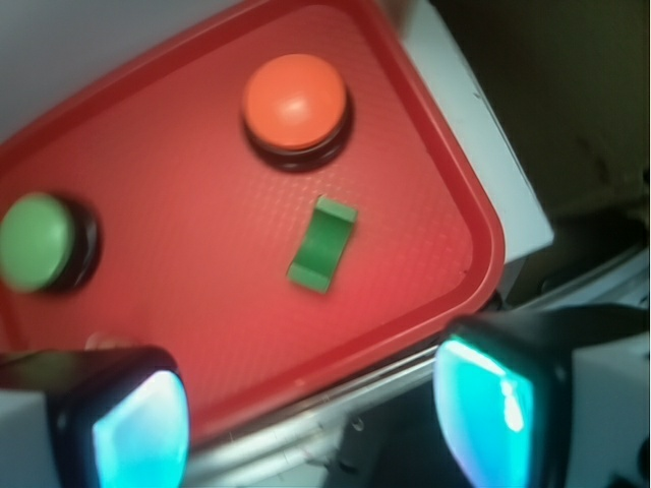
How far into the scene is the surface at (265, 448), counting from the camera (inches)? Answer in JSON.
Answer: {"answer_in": 9.5}
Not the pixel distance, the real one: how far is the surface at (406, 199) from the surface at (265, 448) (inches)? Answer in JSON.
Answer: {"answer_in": 8.4}
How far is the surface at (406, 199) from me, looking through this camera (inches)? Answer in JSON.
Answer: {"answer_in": 10.1}
